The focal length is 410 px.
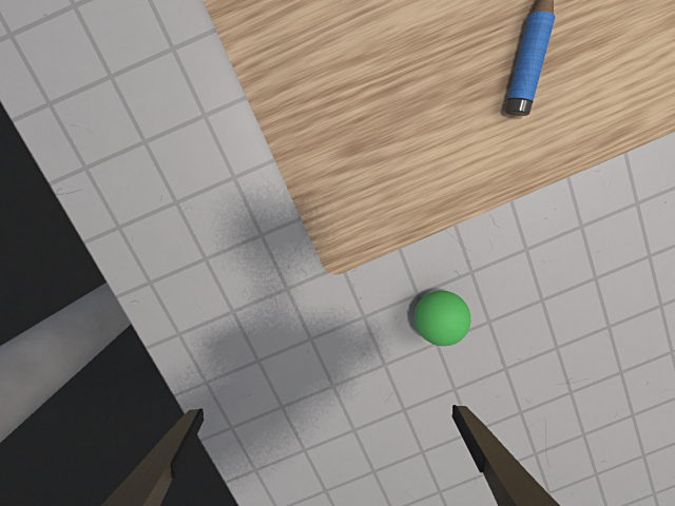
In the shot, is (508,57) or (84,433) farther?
(84,433)

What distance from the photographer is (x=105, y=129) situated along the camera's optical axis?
27.0 centimetres

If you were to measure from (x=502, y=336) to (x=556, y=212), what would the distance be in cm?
10.4

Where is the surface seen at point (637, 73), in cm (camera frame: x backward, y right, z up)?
(-28.0, 20.7, 12.4)

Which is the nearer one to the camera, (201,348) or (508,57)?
(508,57)

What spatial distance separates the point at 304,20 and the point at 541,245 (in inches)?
9.11

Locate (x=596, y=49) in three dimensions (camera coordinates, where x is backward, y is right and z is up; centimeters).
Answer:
(-27.5, 17.6, 13.8)

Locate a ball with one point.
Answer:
(442, 318)

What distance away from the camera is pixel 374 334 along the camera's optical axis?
0.32 m

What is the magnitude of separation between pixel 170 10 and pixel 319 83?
10.3cm

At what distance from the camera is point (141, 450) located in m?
1.04

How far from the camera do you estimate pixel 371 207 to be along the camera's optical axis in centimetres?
29.0

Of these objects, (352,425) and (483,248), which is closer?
(483,248)

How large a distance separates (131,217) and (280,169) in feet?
0.36

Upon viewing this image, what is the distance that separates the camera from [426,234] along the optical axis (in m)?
0.30

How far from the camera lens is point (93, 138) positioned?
0.27 m

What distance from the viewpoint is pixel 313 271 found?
301mm

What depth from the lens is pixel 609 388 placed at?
1.111 feet

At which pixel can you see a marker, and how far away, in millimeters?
[531,58], 259 millimeters
